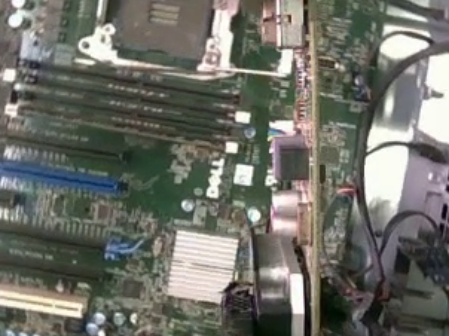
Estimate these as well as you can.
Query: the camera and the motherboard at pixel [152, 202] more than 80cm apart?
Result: No
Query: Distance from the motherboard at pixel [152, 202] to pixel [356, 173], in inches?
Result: Approx. 5.3in
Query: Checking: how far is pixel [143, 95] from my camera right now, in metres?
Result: Approx. 0.383m
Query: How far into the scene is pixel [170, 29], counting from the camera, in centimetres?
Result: Approx. 37.9cm
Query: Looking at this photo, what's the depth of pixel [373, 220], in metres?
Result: Approx. 0.402m
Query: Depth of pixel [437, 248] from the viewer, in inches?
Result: Approx. 12.0in
